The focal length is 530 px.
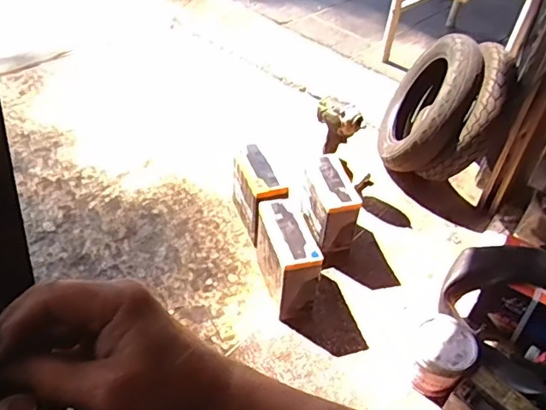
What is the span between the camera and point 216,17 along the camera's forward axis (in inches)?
75.81

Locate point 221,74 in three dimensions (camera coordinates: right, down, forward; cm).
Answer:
(-17.1, -43.9, 178.9)

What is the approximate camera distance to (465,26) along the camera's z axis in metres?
2.067

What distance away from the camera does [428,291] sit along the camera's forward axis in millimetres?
1109

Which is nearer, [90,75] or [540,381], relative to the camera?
[540,381]

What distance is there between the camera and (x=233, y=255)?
1.177m

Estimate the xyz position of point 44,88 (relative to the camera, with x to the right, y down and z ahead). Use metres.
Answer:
(-0.684, -0.350, 1.624)

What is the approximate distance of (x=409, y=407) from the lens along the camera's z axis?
37.13 inches

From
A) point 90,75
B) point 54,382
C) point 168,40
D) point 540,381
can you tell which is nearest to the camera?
point 54,382

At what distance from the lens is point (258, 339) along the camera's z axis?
3.314 feet

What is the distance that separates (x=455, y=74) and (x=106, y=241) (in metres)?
0.886

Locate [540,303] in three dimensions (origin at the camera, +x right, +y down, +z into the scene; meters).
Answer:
(0.499, 0.184, 0.954)

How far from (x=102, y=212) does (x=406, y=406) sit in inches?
31.20

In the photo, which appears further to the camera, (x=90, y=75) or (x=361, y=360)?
(x=90, y=75)

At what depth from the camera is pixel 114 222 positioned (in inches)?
48.71

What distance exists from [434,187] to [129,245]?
2.676 ft

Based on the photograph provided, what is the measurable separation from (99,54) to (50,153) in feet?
1.908

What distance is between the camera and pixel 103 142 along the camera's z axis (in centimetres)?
144.6

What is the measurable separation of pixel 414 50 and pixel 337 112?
2.548 ft

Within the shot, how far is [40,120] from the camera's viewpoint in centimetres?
149.3

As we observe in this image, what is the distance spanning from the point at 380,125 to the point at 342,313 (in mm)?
640

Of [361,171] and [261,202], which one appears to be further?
[361,171]

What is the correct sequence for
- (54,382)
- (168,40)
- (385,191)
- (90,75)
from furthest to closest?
(168,40)
(90,75)
(385,191)
(54,382)
